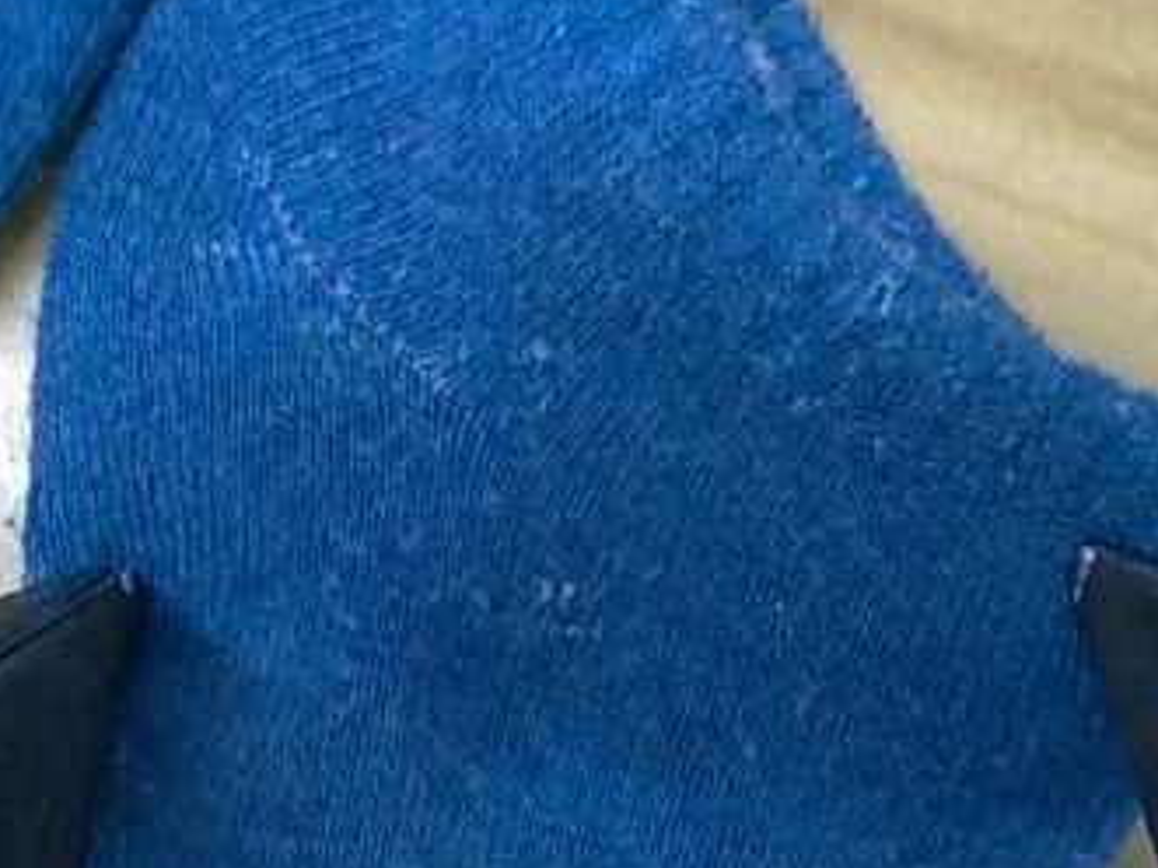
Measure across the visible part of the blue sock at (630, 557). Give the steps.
True size ≈ 7.7 cm
Edge pixels: (32, 519), (1069, 585)
Size in the image = √((1069 - 32)² + (585 - 519)²) = 1039 px
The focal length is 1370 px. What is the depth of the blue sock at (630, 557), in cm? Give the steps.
Distance from the camera = focal length · true size / size in the image = 1370 · 7.7 / 1039 = 10.2 cm
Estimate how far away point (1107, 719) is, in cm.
9.9
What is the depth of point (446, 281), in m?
0.097
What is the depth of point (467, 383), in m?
0.098
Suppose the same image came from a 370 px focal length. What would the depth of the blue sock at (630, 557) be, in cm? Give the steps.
Distance from the camera = focal length · true size / size in the image = 370 · 7.7 / 1039 = 2.7 cm
